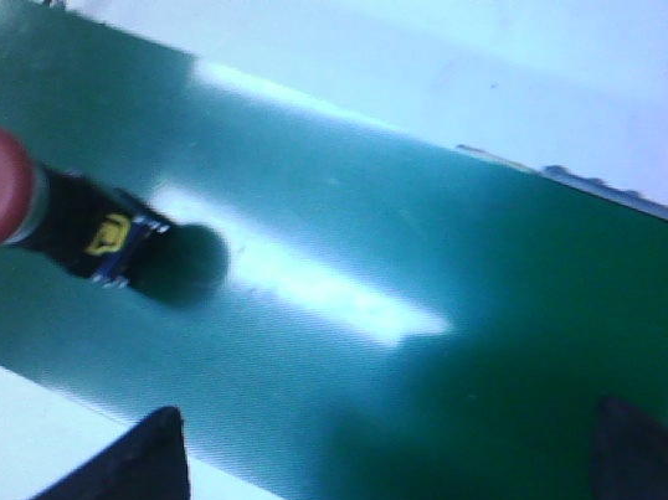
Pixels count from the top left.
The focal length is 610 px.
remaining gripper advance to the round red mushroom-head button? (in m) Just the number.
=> 0.075
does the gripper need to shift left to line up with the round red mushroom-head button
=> yes
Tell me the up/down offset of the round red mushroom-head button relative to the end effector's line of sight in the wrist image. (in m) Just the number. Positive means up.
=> 0.040
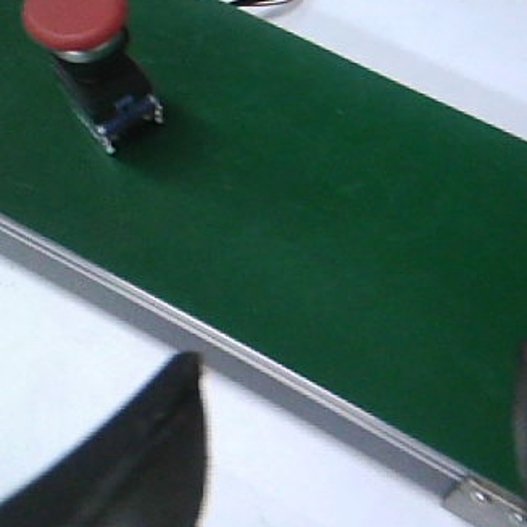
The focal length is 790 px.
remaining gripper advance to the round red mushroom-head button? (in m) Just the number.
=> 0.212
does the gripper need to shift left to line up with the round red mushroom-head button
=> yes
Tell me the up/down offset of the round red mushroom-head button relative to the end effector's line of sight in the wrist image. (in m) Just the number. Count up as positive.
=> 0.029
